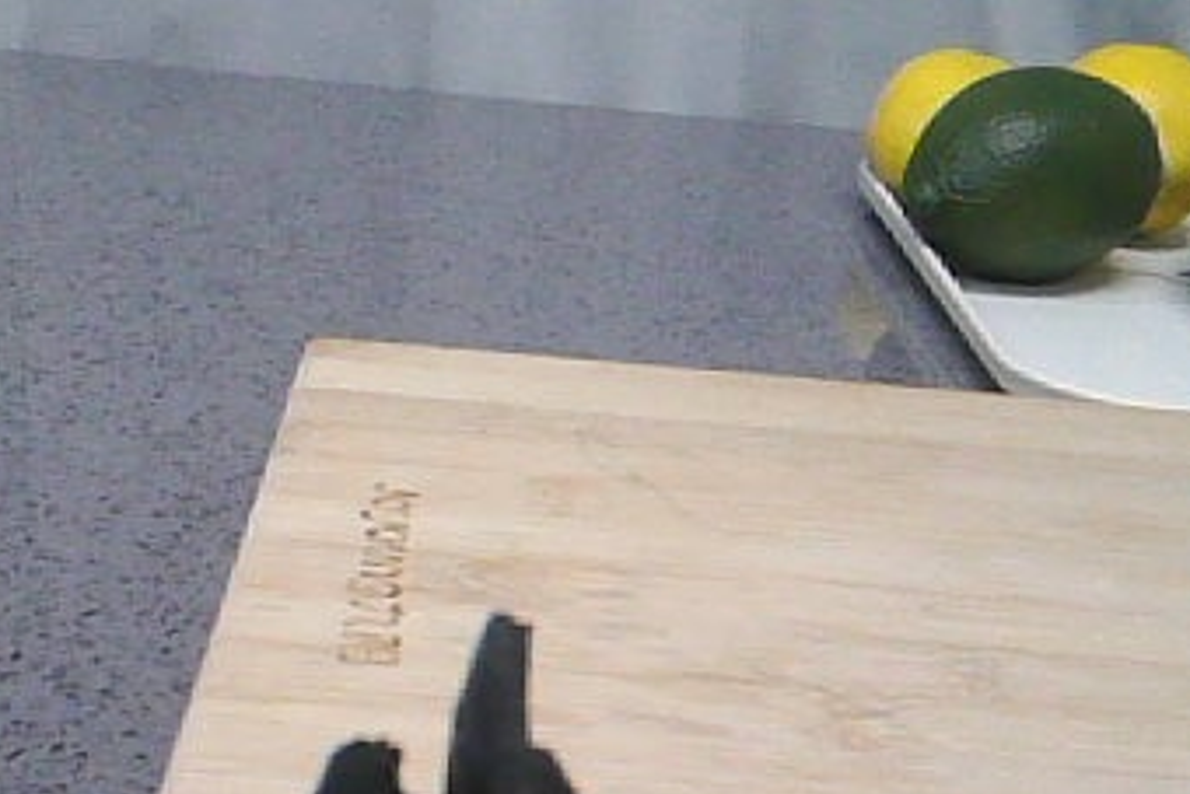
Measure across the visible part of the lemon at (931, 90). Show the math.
Physical span ≈ 5.3 cm
Edges: (869, 158), (969, 49)
Apparent span = √((969 - 869)² + (158 - 49)²) = 148 px
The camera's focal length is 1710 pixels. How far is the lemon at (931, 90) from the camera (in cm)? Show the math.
Distance from the camera = focal length × physical span / apparent span = 1710 × 5.3 / 148 = 61.2 cm
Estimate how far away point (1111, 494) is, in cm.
36.3
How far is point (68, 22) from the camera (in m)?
0.76
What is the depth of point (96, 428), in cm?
39.4
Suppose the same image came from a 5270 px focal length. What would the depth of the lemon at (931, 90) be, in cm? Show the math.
Distance from the camera = focal length × physical span / apparent span = 5270 × 5.3 / 148 = 188.7 cm
